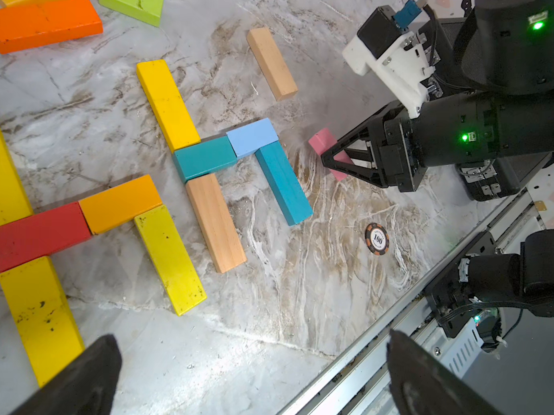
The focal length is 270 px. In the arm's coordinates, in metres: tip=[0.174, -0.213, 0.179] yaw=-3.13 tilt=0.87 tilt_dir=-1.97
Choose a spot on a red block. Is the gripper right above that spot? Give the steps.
Red block: pixel (31, 238)
Where the gripper would land: (174, 312)
Gap right in the picture ~ -0.109 m
Gap up in the picture ~ 0.051 m
Picture right, in the arm's axes = (cos(yaw), sin(yaw)) = (cos(-3.13), sin(-3.13)) = (-1.000, -0.012)
Picture up, in the arm's axes = (-sin(yaw), cos(yaw)) = (0.012, -1.000)
Move = gap right * picture right + gap up * picture up = -0.109 * (-1.000, -0.012) + 0.051 * (0.012, -1.000) = (0.110, -0.050) m
Goal = tip + move = (0.174, -0.213) + (0.110, -0.050) = (0.284, -0.263) m
Distance to move = sqrt(0.110**2 + (-0.050)**2) = 0.121 m
Lined up (within 0.02 m)? 0.121 >= 0.02, so no
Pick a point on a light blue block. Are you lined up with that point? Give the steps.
Light blue block: pixel (271, 156)
Where the gripper would land: (174, 312)
Gap right in the picture ~ 0.094 m
Gap up in the picture ~ 0.150 m
Picture right, in the arm's axes = (cos(yaw), sin(yaw)) = (cos(-3.13), sin(-3.13)) = (-1.000, -0.012)
Picture up, in the arm's axes = (-sin(yaw), cos(yaw)) = (0.012, -1.000)
Move = gap right * picture right + gap up * picture up = 0.094 * (-1.000, -0.012) + 0.150 * (0.012, -1.000) = (-0.092, -0.151) m
Goal = tip + move = (0.174, -0.213) + (-0.092, -0.151) = (0.082, -0.364) m
Distance to move = sqrt((-0.092)**2 + (-0.151)**2) = 0.177 m
Lined up (within 0.02 m)? 0.177 >= 0.02, so no
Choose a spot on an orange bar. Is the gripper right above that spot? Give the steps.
Orange bar: pixel (20, 28)
Where the gripper would land: (174, 312)
Gap right in the picture ~ -0.149 m
Gap up in the picture ~ 0.221 m
Picture right, in the arm's axes = (cos(yaw), sin(yaw)) = (cos(-3.13), sin(-3.13)) = (-1.000, -0.012)
Picture up, in the arm's axes = (-sin(yaw), cos(yaw)) = (0.012, -1.000)
Move = gap right * picture right + gap up * picture up = -0.149 * (-1.000, -0.012) + 0.221 * (0.012, -1.000) = (0.152, -0.219) m
Goal = tip + move = (0.174, -0.213) + (0.152, -0.219) = (0.326, -0.432) m
Distance to move = sqrt(0.152**2 + (-0.219)**2) = 0.267 m
Lined up (within 0.02 m)? 0.267 >= 0.02, so no
